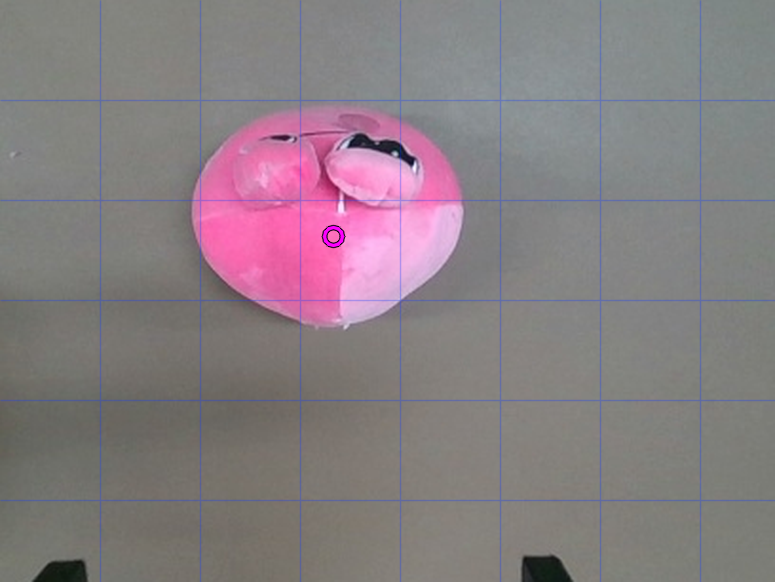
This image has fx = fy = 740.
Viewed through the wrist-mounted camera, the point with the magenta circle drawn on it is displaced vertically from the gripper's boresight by 6.6cm up.
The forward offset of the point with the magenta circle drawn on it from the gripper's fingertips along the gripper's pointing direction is 30.8cm.
